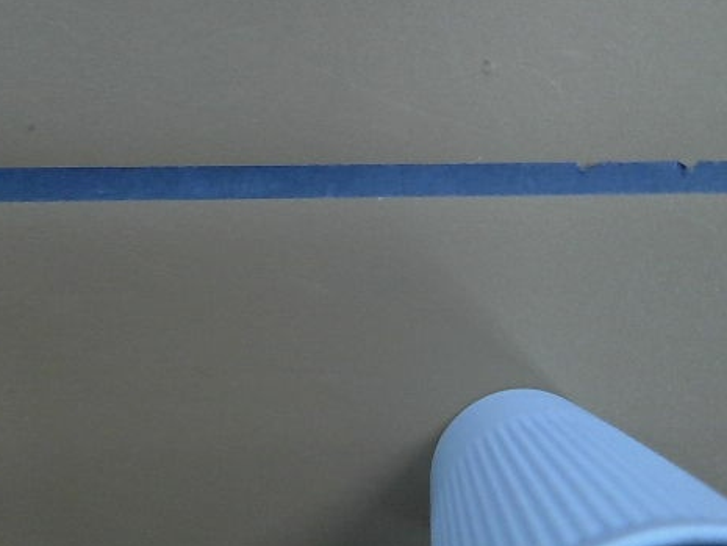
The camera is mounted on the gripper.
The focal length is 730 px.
Q1. What's the z-distance of point (x=14, y=64) from the camera?
A1. 20.4cm

Q2. How far away from the viewer does point (x=89, y=280) sit?
A2. 21.6cm

Q3. Say the depth of point (x=311, y=315).
A3. 22.2cm

